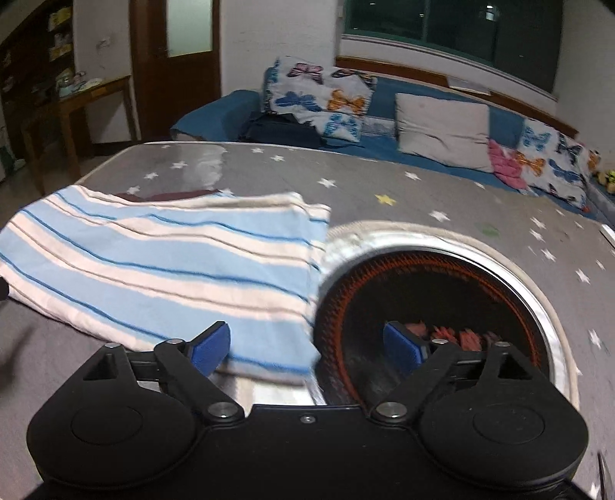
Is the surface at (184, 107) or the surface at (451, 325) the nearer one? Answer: The surface at (451, 325).
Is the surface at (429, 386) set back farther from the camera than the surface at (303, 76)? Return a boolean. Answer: False
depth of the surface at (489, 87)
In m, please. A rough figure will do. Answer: Roughly 1.7 metres.
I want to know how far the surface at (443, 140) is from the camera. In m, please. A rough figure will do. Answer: Roughly 1.4 metres.
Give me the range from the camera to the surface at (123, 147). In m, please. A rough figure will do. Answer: Roughly 2.2 metres.
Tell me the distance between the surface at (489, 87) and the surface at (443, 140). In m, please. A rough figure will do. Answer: Roughly 1.1 metres.
